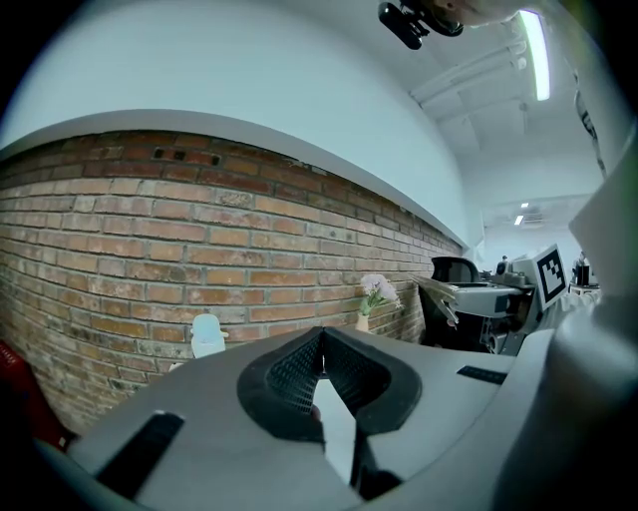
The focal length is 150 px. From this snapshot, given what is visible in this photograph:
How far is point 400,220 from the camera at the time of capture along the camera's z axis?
83.2 centimetres

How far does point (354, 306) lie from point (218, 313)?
515 mm

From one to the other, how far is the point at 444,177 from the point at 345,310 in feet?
4.62

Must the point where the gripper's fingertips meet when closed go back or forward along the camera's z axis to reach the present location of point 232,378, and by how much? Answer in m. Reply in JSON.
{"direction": "back", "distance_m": 0.065}

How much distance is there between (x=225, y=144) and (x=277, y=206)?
0.888ft

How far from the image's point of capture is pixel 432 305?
0.78 metres

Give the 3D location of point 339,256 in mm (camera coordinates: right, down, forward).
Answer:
(81, 11, 591)

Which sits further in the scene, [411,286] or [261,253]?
[411,286]

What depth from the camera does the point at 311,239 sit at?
528mm

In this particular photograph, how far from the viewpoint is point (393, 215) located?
793mm

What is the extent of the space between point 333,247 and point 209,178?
47.6 centimetres

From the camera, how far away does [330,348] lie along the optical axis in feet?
0.29

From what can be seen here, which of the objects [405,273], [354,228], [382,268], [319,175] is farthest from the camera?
[405,273]

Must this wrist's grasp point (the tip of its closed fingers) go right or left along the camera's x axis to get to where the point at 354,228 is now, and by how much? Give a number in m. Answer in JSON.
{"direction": "right", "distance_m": 0.144}

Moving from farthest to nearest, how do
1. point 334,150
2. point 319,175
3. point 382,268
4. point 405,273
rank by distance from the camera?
point 405,273 > point 382,268 > point 319,175 > point 334,150

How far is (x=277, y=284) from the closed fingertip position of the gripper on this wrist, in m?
0.38

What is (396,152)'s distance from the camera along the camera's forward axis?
0.60 metres

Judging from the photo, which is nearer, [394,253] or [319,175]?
[319,175]

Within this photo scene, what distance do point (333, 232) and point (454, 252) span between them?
1983 millimetres

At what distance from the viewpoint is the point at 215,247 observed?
0.37 m

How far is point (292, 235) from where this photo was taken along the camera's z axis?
1.616 ft

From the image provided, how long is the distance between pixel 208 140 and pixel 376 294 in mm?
780

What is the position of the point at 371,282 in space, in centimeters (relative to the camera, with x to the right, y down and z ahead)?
(18.6, 10.2, 51.5)

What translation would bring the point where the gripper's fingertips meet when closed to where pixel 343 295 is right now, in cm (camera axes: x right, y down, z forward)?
(9.1, 11.7, 48.9)

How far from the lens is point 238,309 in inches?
15.73

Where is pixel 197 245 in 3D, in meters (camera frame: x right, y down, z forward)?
(-0.331, -0.025, 0.348)
